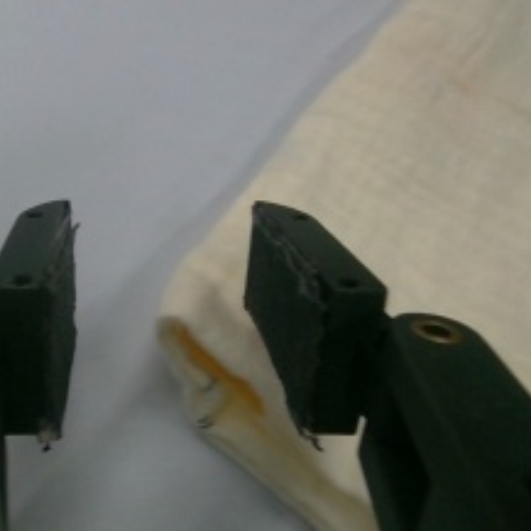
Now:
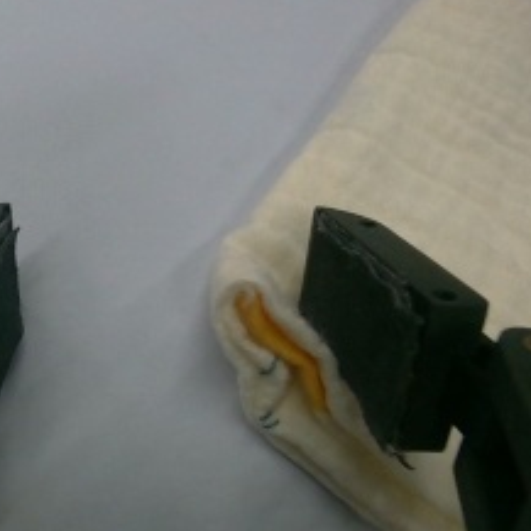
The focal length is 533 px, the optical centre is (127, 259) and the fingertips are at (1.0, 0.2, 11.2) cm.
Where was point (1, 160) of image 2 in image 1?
out of view
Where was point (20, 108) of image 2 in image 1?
[1, 147]
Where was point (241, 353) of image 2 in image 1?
[183, 373]
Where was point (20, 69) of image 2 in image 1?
[2, 113]
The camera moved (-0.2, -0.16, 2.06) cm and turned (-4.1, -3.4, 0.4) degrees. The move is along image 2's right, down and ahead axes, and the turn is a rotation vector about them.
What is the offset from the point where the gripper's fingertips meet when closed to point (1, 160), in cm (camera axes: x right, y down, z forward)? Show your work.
Same point in image 1: out of view, so can't triangulate
Estimated depth ~ 14.4 cm
Right of the camera = (x - centre x) * depth / focal length = (1 - 127) * 14.4 / 533 = -3.4 cm
Down from the camera = (y - centre y) * depth / focal length = (160 - 259) * 14.4 / 533 = -2.7 cm
From the fingertips = (right, down, depth) - fingertips = (-3.4, -2.7, 14.4) - (1.0, 0.2, 11.2) = (-4.4, -2.9, 3.2) cm
Between the fingers? no
